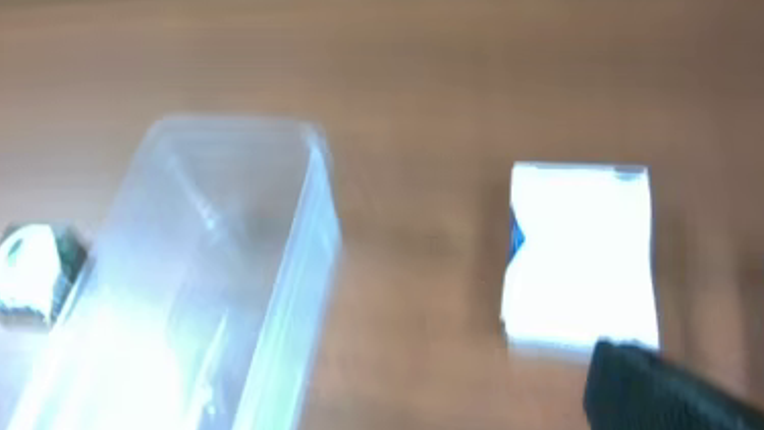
Q: Sideways adjustment for the container at (159, 406)?
A. right 9.0 cm
B. left 9.0 cm
A: B
Q: After going 40 cm forward, am I still short of the container at (159, 406)?
A. No
B. Yes
A: A
Q: how about the container at (159, 406), up or down from the gripper's centerline in the gripper cam?
A. up
B. down
A: B
